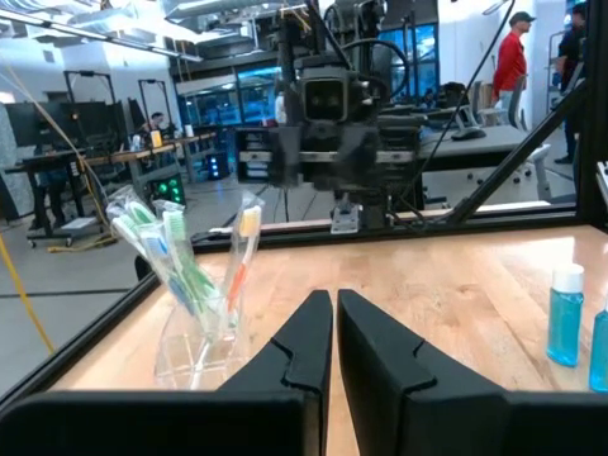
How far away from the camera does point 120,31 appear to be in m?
4.559

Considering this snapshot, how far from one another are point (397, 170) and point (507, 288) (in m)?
0.239

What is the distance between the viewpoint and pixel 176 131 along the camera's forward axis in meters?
4.863

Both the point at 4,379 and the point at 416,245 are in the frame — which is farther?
the point at 4,379

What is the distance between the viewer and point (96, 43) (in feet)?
15.249

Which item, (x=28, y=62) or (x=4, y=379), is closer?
(x=4, y=379)

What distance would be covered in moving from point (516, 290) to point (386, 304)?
6.30 inches

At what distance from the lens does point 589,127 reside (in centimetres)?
66.0

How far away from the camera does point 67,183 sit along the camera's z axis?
4129 millimetres

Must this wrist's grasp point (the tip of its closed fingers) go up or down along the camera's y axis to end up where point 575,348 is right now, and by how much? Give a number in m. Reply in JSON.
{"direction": "down", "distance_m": 0.087}

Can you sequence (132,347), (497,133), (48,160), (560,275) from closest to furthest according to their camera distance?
1. (560,275)
2. (132,347)
3. (497,133)
4. (48,160)

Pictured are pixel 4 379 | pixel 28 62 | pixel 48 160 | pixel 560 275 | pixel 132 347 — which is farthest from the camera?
pixel 28 62

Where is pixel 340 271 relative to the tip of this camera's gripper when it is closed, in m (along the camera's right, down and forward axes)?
(0.048, 0.047, 0.527)

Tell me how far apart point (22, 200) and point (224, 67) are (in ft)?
8.632

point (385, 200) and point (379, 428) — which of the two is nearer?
point (379, 428)

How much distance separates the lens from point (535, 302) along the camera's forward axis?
481 millimetres

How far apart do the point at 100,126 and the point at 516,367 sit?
459.1 cm

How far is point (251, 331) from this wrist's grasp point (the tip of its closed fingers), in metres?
0.405

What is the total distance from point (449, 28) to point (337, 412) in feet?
13.056

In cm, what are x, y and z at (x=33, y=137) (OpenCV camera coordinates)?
(-260.5, -87.2, 385.2)

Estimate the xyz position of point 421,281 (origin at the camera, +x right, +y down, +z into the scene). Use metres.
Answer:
(0.161, 0.074, 0.569)

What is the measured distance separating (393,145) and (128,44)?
5.115 metres

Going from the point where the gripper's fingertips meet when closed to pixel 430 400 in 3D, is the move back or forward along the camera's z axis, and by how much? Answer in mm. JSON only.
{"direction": "back", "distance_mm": 56}

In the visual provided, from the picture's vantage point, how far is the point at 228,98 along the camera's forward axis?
4.784 m

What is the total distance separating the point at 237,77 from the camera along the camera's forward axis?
4.722 m

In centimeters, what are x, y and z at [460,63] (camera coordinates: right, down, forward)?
(139.3, -146.3, 369.6)

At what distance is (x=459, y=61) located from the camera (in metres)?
3.692
